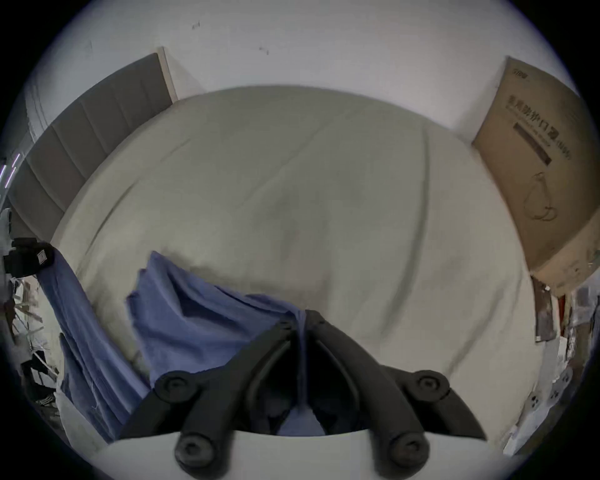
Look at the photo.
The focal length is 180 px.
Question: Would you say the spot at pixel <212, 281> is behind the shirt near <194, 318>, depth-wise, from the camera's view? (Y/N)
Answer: Y.

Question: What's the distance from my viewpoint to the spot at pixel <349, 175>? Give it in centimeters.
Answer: I'd say 25.0 cm.

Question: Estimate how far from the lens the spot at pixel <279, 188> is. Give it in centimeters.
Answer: The depth is 23.4 cm.

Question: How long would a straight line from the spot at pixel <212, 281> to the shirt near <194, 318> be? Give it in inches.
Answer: They're about 1.8 in apart.

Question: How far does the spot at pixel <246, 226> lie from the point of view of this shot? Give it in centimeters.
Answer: Maybe 20.4 cm.

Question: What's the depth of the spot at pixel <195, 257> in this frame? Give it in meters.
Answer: About 0.184 m from the camera.

